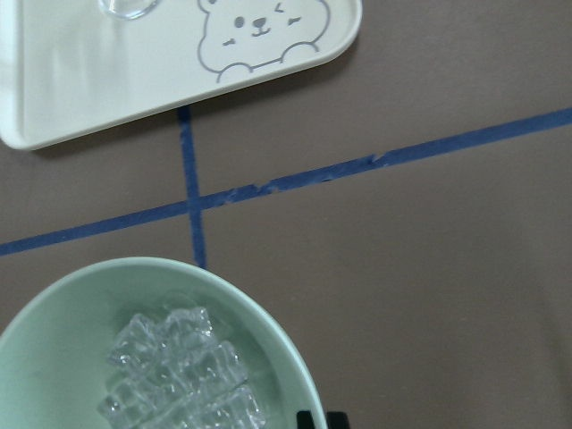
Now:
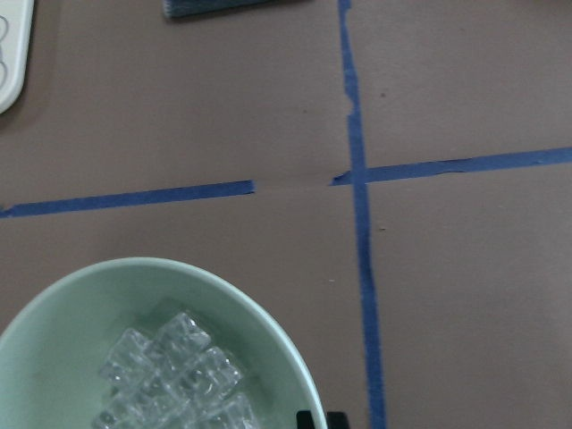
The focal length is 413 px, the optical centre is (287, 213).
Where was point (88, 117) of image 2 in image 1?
[452, 39]
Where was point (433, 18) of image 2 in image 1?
out of view
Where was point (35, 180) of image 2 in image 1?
[404, 120]
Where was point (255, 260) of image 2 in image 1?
out of view
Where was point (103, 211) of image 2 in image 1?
[510, 141]
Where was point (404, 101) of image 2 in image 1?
out of view
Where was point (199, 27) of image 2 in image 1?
out of view
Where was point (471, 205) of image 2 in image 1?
out of view
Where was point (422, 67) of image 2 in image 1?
out of view
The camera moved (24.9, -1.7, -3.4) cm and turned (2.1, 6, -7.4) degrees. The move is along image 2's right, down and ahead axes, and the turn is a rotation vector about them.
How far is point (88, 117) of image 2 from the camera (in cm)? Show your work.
Match in image 1: (452, 39)
Lens distortion: small
With the camera's turn undone = (452, 39) rotated by (-2.1, -6, 7.4) degrees = (421, 81)
Parallax in x = 421 - 88 = 333 px
Pixels from centre = 421 - 287 = 134 px
Depth = (focal length × move right - pixels from centre × move ahead) / parallax = (413 × 24.9 - 134 × (-3.4)) / 333 = (10283.7 - (-455.6)) / 333 = 10739.3 / 333 = 32.3 cm
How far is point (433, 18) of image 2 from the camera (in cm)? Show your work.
Match in image 1: out of view, so can't triangulate
Depth by eye ≈ 30.2 cm
